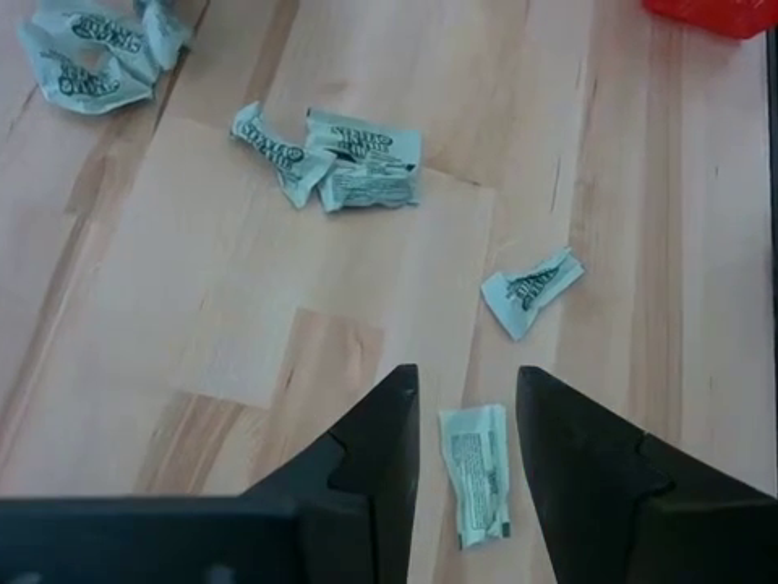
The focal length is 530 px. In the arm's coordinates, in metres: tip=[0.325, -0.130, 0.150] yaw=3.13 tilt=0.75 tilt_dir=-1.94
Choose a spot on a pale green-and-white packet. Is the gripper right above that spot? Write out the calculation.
Pale green-and-white packet: pixel (474, 429)
Spot straight below the gripper: (350, 439)
Offset right in the image ≈ 0.058 m
Offset up in the image ≈ 0.006 m
Image right, in the arm's axes = (cos(yaw), sin(yaw)) = (cos(3.13), sin(3.13)) = (-1.000, 0.012)
Image up, in the arm's axes = (-sin(yaw), cos(yaw)) = (-0.012, -1.000)
Move = offset right × image right + offset up × image up = 0.058 × (-1.000, 0.012) + 0.006 × (-0.012, -1.000) = (-0.058, -0.005) m
New position = tip + move = (0.325, -0.130) + (-0.058, -0.005) = (0.267, -0.135) m
Length of the move = √((-0.058)² + (-0.005)²) = 0.058 m
Lined up (within 0.02 m)? 0.058 ≥ 0.02, so no
